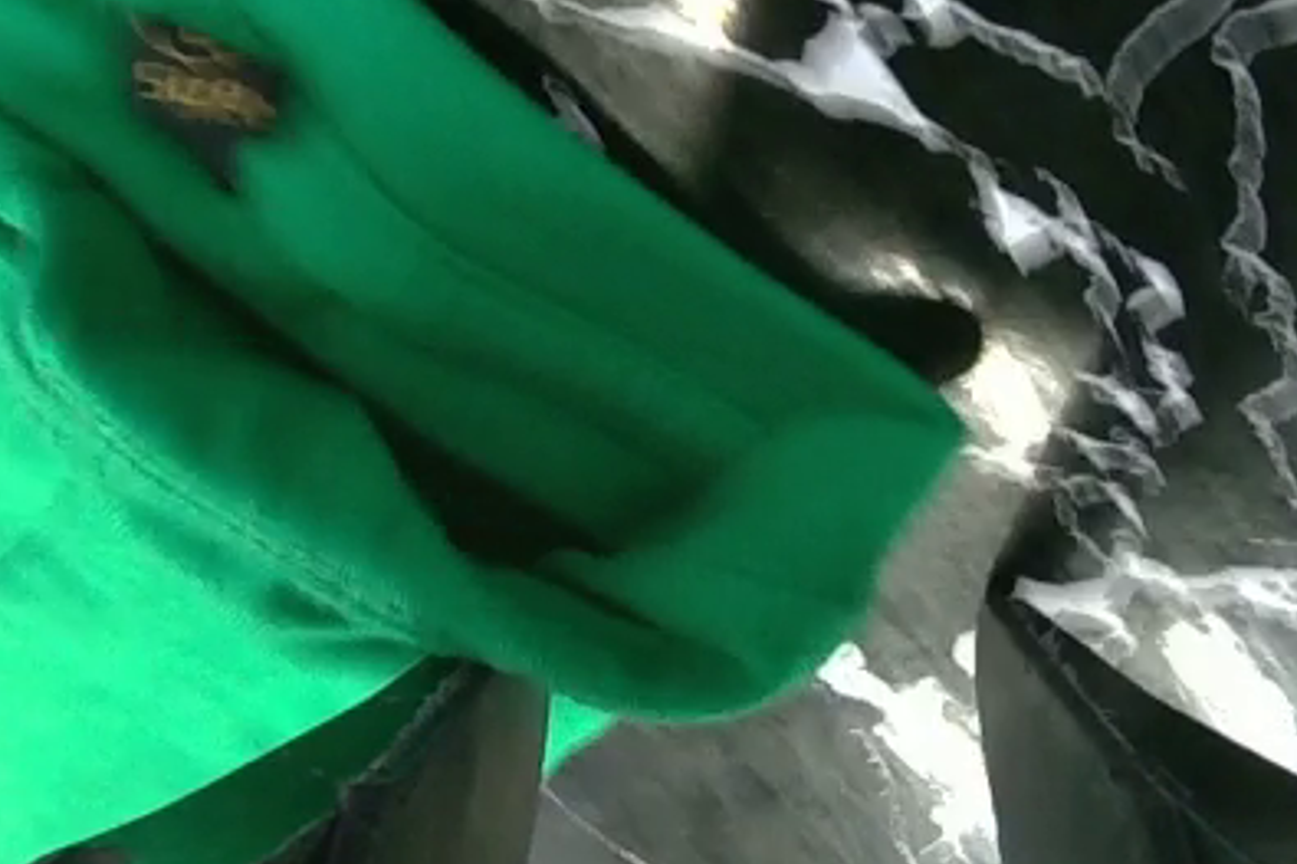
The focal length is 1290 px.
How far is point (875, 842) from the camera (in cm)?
18.5
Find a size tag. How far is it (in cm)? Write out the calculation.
Pixel: (195, 87)
Edges: (132, 37), (260, 135)
Size in pixels = sqrt((260 - 132)^2 + (135 - 37)^2) = 161 px
Actual size: about 1.5 cm
Depth = focal length * actual size / size in pixels = 1290 * 1.5 / 161 = 12.0 cm
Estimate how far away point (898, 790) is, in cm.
17.6
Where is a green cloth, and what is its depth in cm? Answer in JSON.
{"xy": [57, 546], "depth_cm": 17.9}
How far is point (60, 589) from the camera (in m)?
0.185
